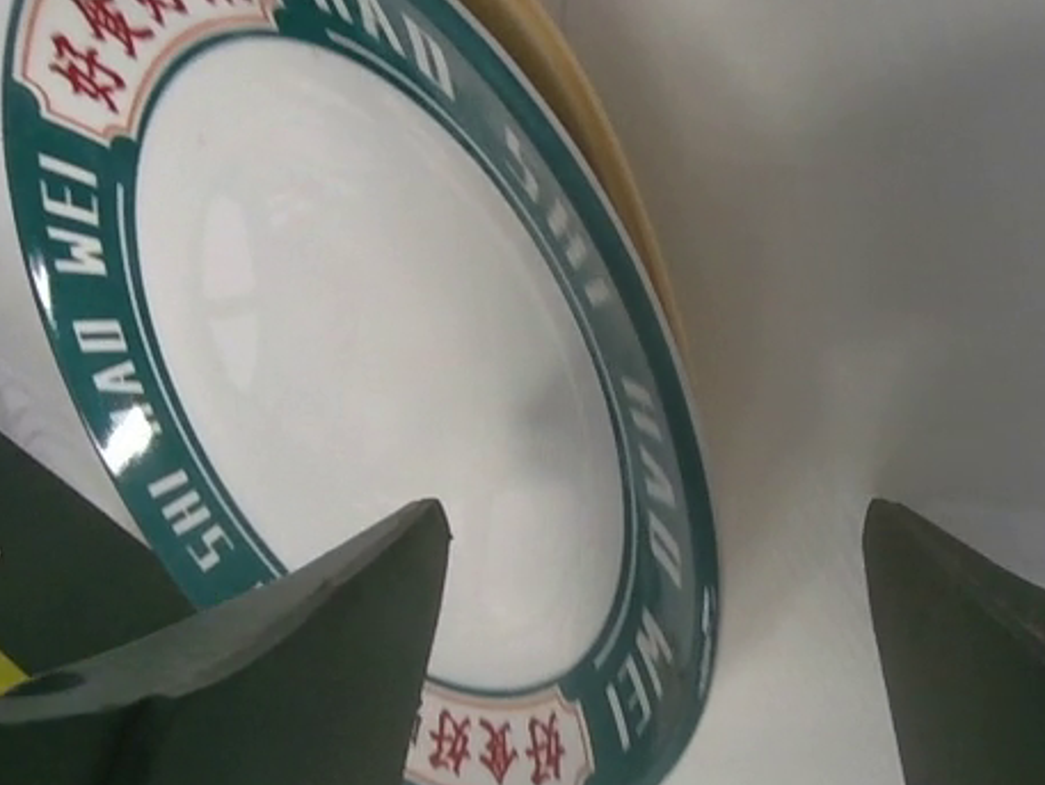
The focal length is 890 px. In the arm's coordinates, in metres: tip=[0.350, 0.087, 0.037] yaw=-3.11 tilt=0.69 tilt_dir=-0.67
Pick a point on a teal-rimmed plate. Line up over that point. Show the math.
Teal-rimmed plate: pixel (341, 284)
Where the gripper would land: (649, 536)
Offset right in the image ≈ -0.088 m
Offset up in the image ≈ 0.026 m
Image right, in the arm's axes = (cos(yaw), sin(yaw)) = (cos(-3.11), sin(-3.11)) = (-1.000, -0.032)
Image up, in the arm's axes = (-sin(yaw), cos(yaw)) = (0.032, -1.000)
Move = offset right × image right + offset up × image up = -0.088 × (-1.000, -0.032) + 0.026 × (0.032, -1.000) = (0.089, -0.023) m
Goal = tip + move = (0.350, 0.087) + (0.089, -0.023) = (0.439, 0.064) m
Distance to move = √(0.089² + (-0.023)²) = 0.092 m
Already lined up (within 0.02 m)? 0.092 ≥ 0.02, so no
